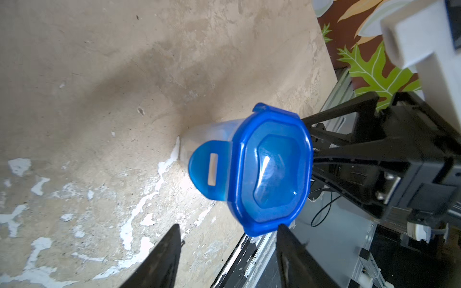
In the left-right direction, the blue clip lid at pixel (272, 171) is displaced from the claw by 3.1 cm to the right.
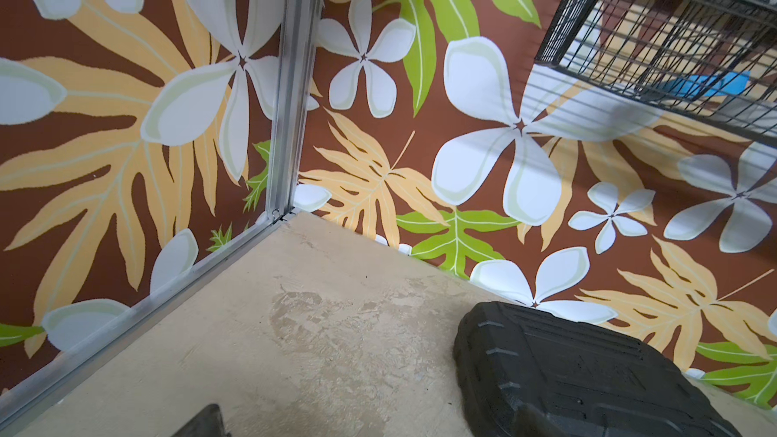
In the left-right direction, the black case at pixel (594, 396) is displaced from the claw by 19.3 cm to the right.
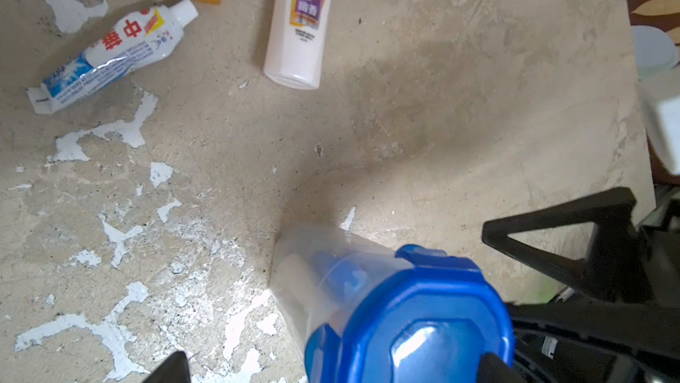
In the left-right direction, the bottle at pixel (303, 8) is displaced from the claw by 1.9 cm to the left.
